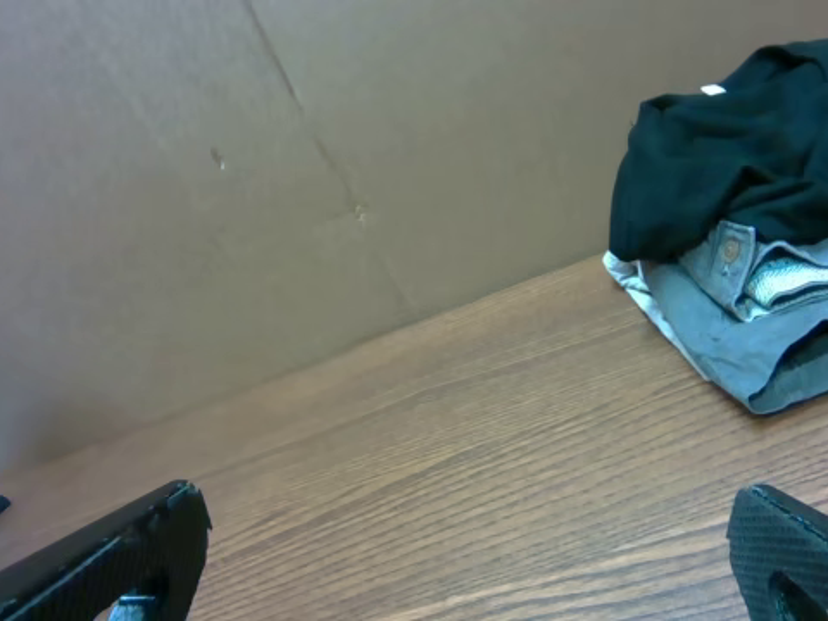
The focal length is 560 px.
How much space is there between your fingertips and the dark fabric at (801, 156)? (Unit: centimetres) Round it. 37 cm.
